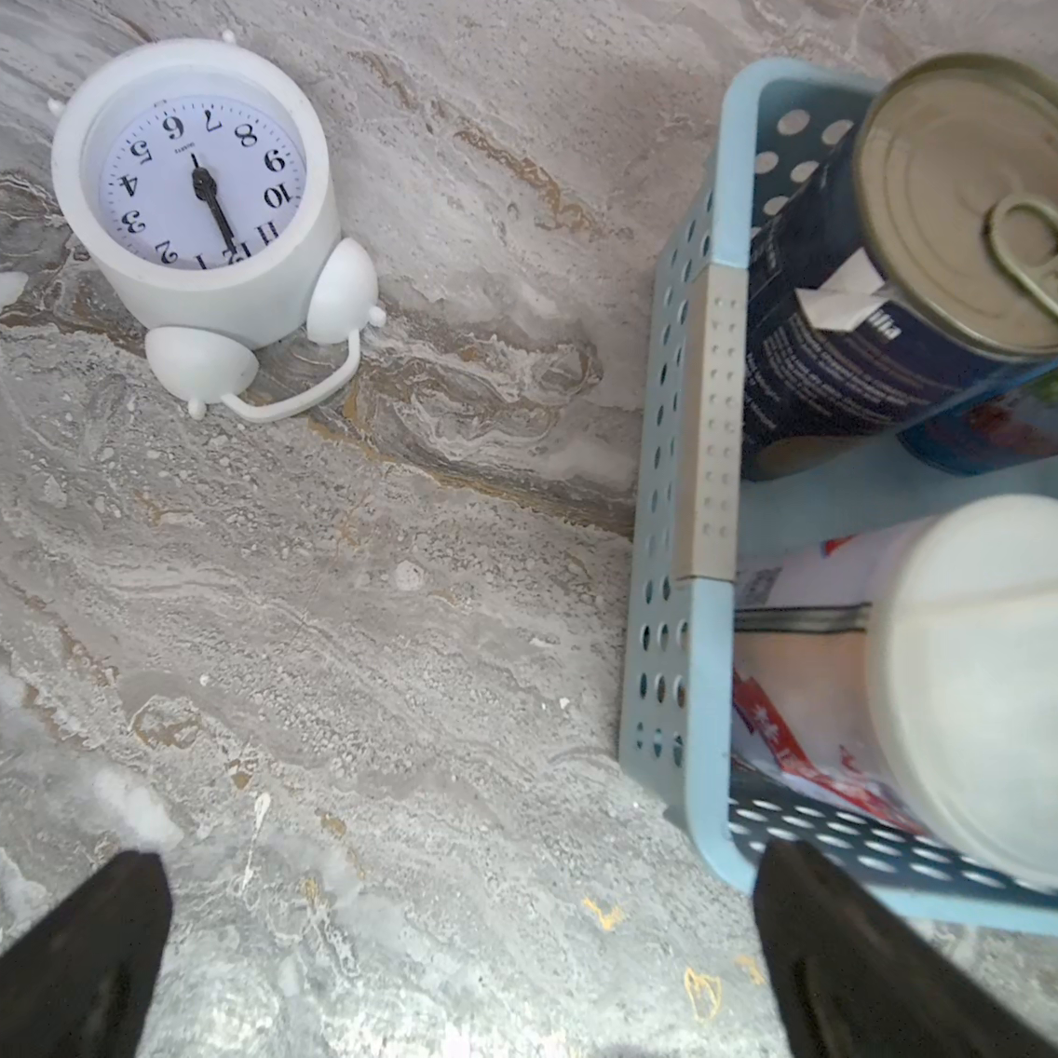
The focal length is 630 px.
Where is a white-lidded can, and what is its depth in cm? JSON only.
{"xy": [971, 656], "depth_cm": 11.2}
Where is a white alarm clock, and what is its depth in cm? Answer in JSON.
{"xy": [189, 155], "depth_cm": 21.3}
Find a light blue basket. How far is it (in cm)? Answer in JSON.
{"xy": [704, 524], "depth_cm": 15.3}
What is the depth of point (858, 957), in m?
0.074
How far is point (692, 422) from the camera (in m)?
0.161
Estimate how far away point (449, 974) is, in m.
0.204
